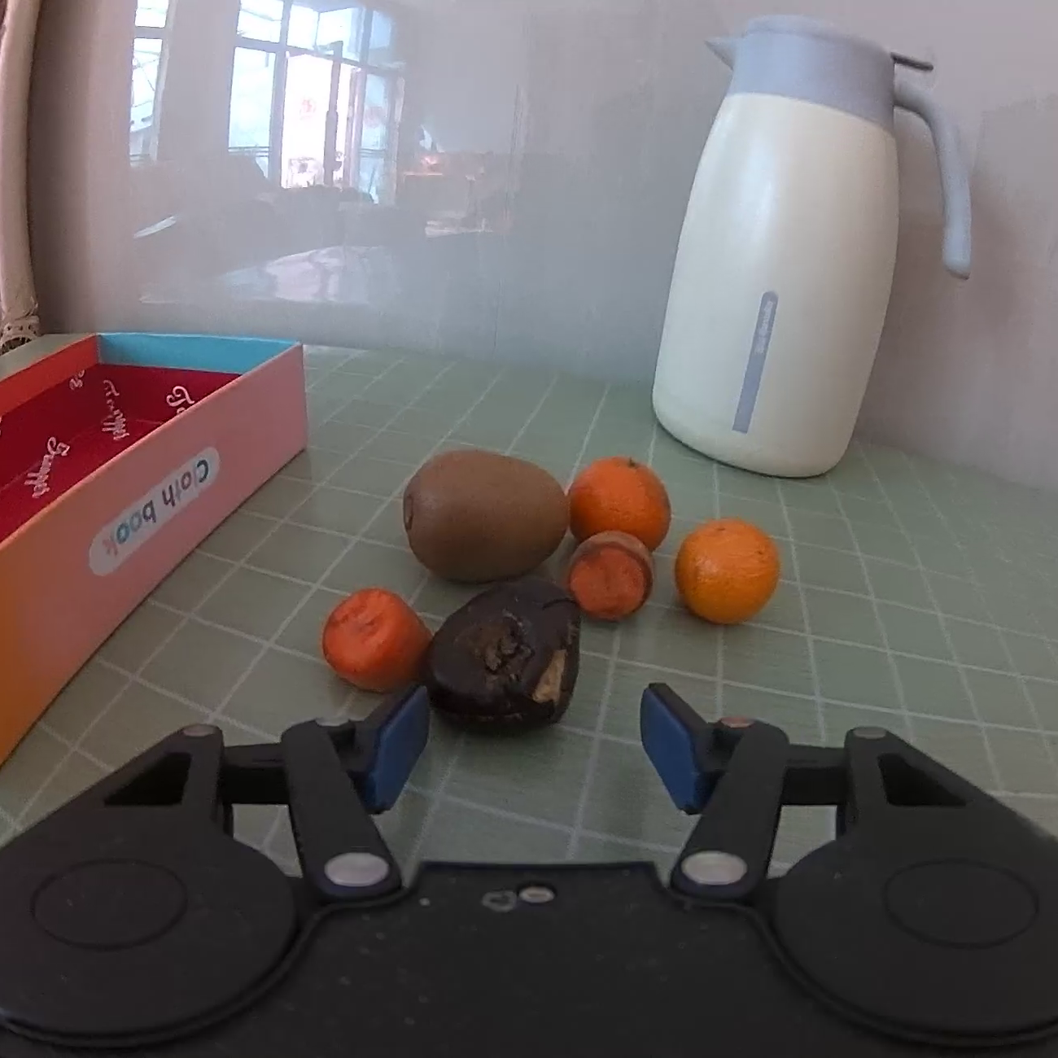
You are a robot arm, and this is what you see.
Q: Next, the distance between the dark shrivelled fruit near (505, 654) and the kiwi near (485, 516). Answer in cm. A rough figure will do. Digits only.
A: 6
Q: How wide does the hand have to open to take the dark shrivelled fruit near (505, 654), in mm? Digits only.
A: 44
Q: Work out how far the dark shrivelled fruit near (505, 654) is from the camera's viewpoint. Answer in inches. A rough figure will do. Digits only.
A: 6
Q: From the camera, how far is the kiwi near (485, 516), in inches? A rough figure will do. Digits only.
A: 8
